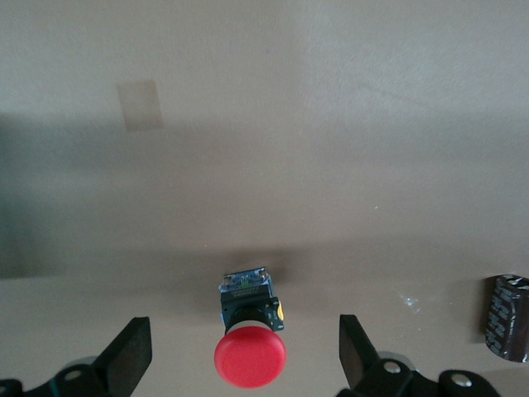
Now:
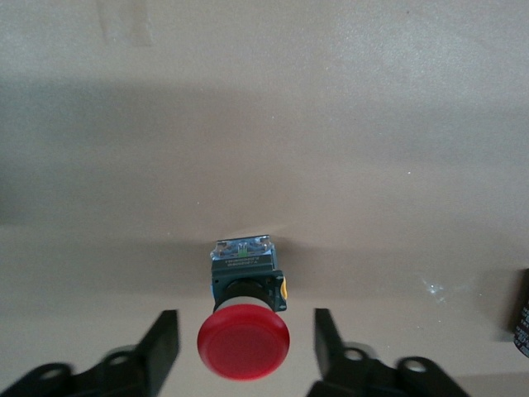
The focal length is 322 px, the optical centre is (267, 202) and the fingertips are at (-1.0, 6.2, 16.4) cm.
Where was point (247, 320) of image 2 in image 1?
[252, 339]
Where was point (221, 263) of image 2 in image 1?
[228, 294]
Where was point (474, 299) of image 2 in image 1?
[446, 308]
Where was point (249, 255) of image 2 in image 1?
[250, 286]
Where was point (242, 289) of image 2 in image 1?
[246, 314]
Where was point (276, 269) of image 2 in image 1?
[273, 295]
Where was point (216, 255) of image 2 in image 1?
[224, 288]
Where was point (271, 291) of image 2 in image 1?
[270, 314]
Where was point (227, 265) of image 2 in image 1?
[233, 296]
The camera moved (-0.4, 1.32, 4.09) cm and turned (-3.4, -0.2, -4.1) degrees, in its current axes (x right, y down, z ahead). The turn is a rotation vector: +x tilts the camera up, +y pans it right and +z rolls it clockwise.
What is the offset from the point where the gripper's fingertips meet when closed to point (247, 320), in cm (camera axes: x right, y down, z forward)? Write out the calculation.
Match in image 1: (252, 339)
Lens distortion: small
Corrected for the turn = (252, 339) rotated by (3.4, 0.2, 4.1) degrees = (245, 316)
Parallax in y = 316 - 320 = -4 px, too small to triangulate
Depth by eye ~ 12.6 cm
Right of the camera = (x - centre x) * depth / focal length = (247 - 267) * 12.6 / 322 = -0.8 cm
Down from the camera = (y - centre y) * depth / focal length = (320 - 202) * 12.6 / 322 = 4.6 cm
Offset = (right, down, depth) - fingertips = (-0.8, 4.6, 12.6) - (-1.0, 6.2, 16.4) = (0.2, -1.6, -3.8) cm
Between the fingers? no
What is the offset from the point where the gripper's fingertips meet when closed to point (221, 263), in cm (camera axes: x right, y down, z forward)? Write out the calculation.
Match in image 1: (228, 294)
Lens distortion: small
Corrected for the turn = (228, 294) rotated by (3.4, 0.2, 4.1) degrees = (224, 271)
Parallax in y = 271 - 263 = 8 px, too small to triangulate
Depth by eye ~ 16.9 cm
Right of the camera = (x - centre x) * depth / focal length = (221 - 267) * 16.9 / 322 = -2.4 cm
Down from the camera = (y - centre y) * depth / focal length = (263 - 202) * 16.9 / 322 = 3.2 cm
Offset = (right, down, depth) - fingertips = (-2.4, 3.2, 16.9) - (-1.0, 6.2, 16.4) = (-1.4, -3.0, 0.5) cm
Between the fingers? no
